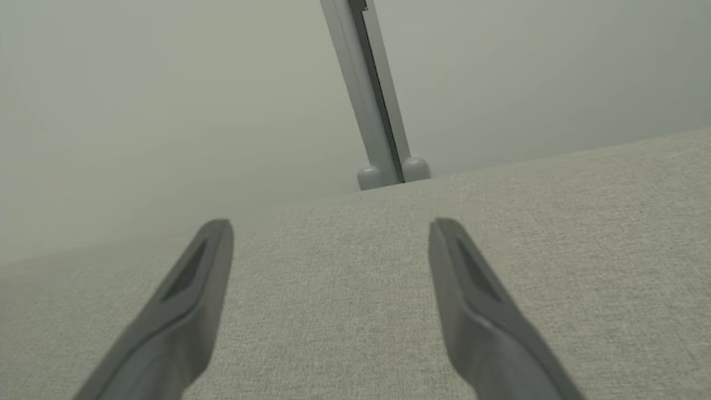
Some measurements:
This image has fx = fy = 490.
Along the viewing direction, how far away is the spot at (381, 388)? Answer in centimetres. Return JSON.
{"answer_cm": 23.4}
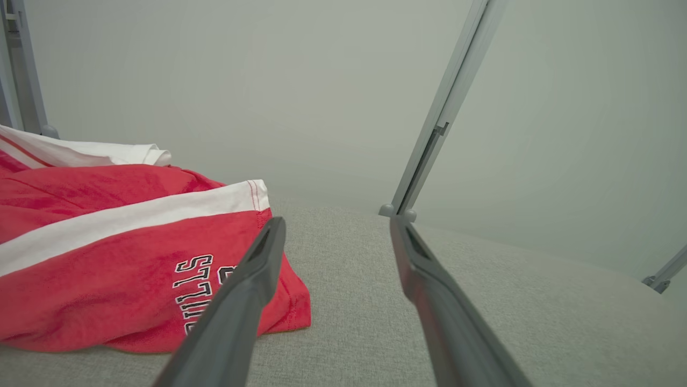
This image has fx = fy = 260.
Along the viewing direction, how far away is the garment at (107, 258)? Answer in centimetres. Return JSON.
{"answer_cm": 17.6}
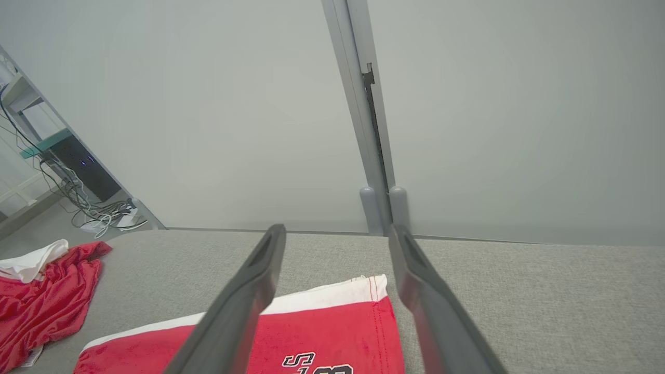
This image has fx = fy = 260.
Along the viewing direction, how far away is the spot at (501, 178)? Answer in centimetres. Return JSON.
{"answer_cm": 48.7}
